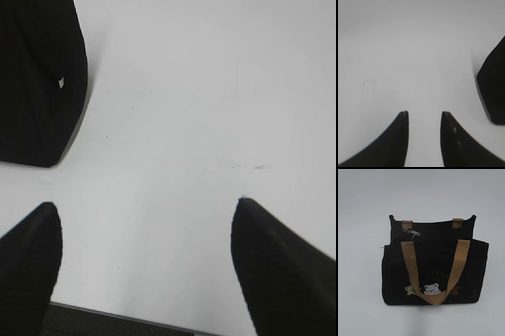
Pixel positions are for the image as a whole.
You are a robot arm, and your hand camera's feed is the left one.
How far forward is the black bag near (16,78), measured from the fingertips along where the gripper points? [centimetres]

About 20 centimetres.

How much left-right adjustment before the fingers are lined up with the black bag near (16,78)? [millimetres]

Left 109 millimetres.

